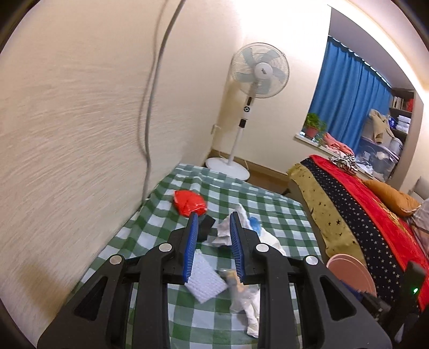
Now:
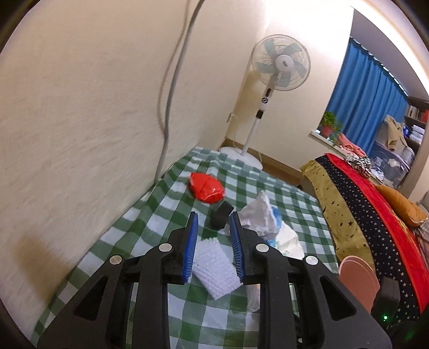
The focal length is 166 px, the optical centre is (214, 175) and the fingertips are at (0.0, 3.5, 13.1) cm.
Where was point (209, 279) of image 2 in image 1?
[194, 285]
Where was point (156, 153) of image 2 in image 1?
[141, 177]
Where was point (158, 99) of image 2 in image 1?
[137, 128]
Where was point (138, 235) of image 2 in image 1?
[130, 251]
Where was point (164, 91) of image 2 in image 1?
[142, 120]
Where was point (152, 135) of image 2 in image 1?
[135, 162]
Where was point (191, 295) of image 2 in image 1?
[180, 300]
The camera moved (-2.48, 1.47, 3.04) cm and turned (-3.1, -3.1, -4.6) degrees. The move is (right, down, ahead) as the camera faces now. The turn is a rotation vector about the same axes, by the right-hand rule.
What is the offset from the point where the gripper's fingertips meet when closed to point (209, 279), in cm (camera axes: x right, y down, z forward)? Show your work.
In image 1: (194, 285)
Lens distortion: too large to triangulate
Estimated depth ≈ 18.9 cm
Right of the camera ≈ -0.7 cm
Down from the camera ≈ 13.8 cm
Offset = (right, down, depth) - fingertips = (-0.7, 13.8, 18.9) - (0.0, 3.5, 13.1) = (-0.7, 10.3, 5.8) cm
Between the fingers? no
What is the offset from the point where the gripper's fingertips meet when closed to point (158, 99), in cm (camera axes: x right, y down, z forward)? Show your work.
In image 1: (137, 128)
Lens distortion: too large to triangulate
Estimated depth ≈ 21.3 cm
Right of the camera ≈ -8.3 cm
Down from the camera ≈ -11.1 cm
Offset = (right, down, depth) - fingertips = (-8.3, -11.1, 21.3) - (0.0, 3.5, 13.1) = (-8.3, -14.6, 8.2) cm
Between the fingers? no
